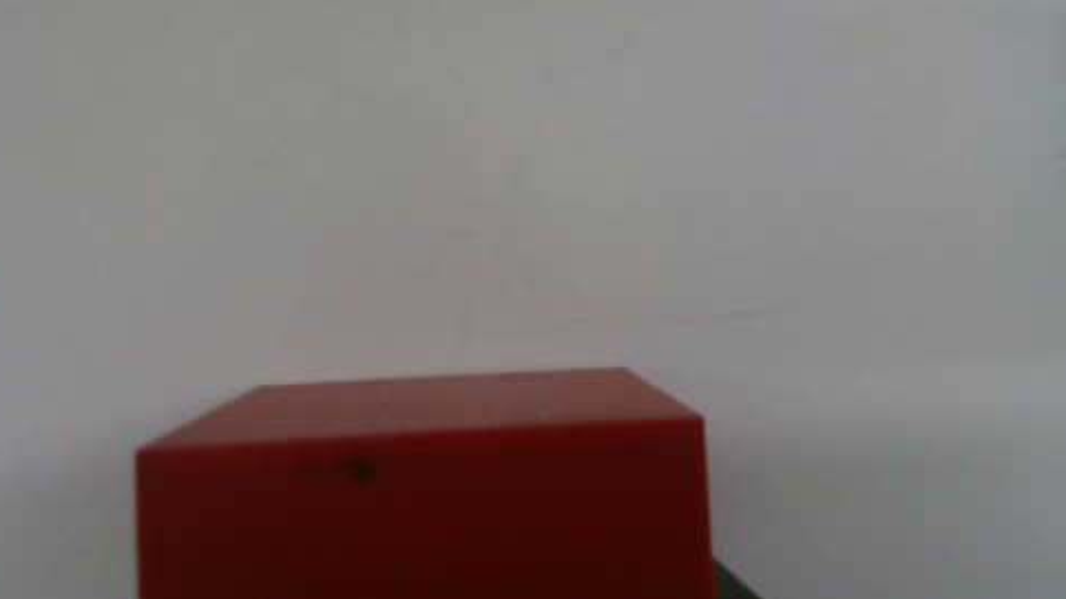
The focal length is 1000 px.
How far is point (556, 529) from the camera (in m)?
0.085
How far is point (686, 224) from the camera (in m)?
0.121
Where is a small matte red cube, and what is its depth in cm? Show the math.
Position in the image: (419, 496)
Edges: (136, 490), (706, 490)
Size in the image = 706 − 136 = 570 px
Actual size ≈ 4.8 cm
Distance from the camera = focal length × actual size ÷ size in the image = 1000 × 4.8 ÷ 570 = 8.4 cm
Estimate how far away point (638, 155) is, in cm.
12.1
